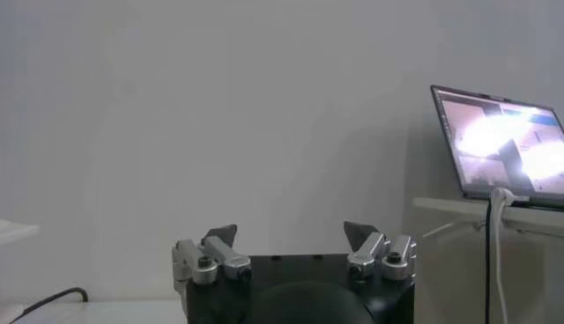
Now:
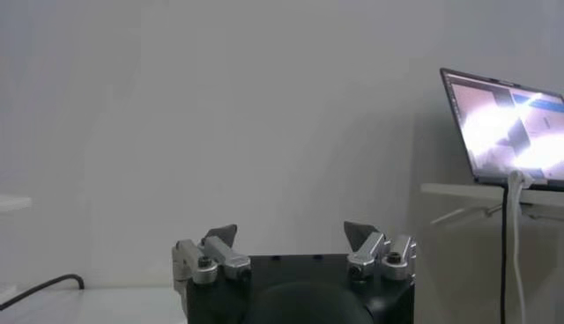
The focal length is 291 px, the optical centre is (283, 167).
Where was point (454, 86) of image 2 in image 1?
[444, 102]
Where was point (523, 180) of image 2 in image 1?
[504, 198]
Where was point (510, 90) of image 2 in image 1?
[501, 105]
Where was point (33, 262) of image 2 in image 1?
[40, 276]
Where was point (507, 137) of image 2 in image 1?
[497, 152]
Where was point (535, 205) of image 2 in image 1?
[518, 222]
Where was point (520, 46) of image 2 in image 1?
[510, 61]
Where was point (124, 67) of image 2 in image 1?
[127, 89]
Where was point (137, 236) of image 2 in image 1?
[138, 250]
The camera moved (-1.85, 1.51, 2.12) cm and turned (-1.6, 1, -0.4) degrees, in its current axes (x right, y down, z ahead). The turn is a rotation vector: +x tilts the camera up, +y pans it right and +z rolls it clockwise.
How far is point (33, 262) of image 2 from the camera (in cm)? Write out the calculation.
Match in image 1: (40, 276)
Lens distortion: small
Corrected for the turn = (40, 276) rotated by (1.6, -1, 0.4) degrees = (33, 267)
Disparity in y = 267 − 262 = 5 px, too small to triangulate
Depth by eye ≈ 47.1 cm
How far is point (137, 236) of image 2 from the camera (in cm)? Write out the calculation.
Match in image 1: (138, 250)
Lens distortion: small
Corrected for the turn = (138, 250) rotated by (1.6, -1, 0.4) degrees = (132, 241)
Disparity in x = 132 − 137 = -5 px, too small to triangulate
Depth by eye ≈ 50.3 cm
